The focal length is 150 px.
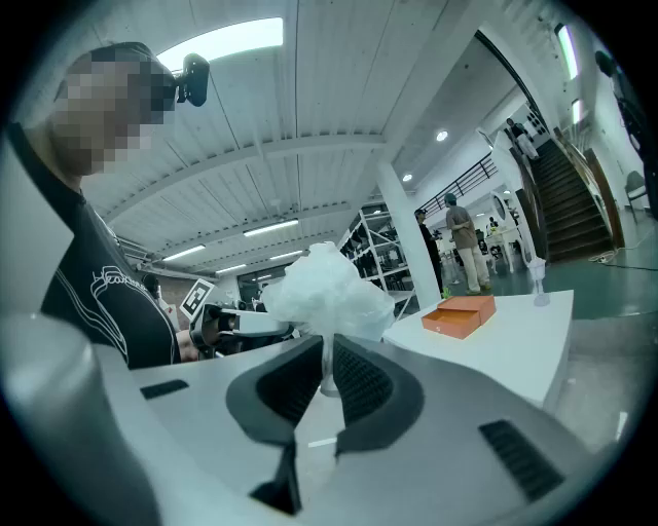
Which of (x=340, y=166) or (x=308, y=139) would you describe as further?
(x=340, y=166)

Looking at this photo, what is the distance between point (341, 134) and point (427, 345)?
2.30 metres

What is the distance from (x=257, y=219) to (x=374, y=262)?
2609 millimetres

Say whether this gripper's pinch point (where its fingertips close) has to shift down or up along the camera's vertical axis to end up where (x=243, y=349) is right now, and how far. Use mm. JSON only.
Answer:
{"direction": "down", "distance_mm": 75}

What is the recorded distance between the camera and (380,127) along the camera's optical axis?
166.3cm

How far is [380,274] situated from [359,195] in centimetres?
179.5

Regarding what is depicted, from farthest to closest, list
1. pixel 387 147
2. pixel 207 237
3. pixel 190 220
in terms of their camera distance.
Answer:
1. pixel 207 237
2. pixel 190 220
3. pixel 387 147

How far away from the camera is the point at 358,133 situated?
1705mm

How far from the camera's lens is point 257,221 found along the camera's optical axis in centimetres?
324.2

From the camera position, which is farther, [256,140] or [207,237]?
[207,237]

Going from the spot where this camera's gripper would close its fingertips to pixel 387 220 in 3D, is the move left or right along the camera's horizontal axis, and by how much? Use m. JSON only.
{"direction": "right", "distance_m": 0.934}

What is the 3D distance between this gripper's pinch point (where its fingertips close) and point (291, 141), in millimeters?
2107

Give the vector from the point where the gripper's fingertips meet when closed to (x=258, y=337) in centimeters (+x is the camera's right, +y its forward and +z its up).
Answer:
(-8.6, 7.8, -4.9)

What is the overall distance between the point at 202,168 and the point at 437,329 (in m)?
2.49

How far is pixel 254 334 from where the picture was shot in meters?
0.17

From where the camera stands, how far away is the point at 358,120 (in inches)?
59.23

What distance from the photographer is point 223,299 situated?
0.22m

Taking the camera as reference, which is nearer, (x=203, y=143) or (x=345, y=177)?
(x=203, y=143)

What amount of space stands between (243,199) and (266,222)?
90.5 cm

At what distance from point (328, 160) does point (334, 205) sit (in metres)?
1.41

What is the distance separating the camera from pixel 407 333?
2.207ft

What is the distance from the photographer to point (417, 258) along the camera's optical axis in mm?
1874

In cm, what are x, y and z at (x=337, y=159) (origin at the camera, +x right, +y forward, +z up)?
(13.9, 213.3, 154.6)

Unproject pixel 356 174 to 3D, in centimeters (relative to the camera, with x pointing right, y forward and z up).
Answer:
(50.3, 260.1, 158.2)

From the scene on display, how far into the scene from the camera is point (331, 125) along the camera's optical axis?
151.9cm

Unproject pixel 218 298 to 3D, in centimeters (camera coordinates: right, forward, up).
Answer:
(-17.5, 21.3, -6.0)

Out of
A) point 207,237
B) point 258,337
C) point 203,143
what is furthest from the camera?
point 207,237
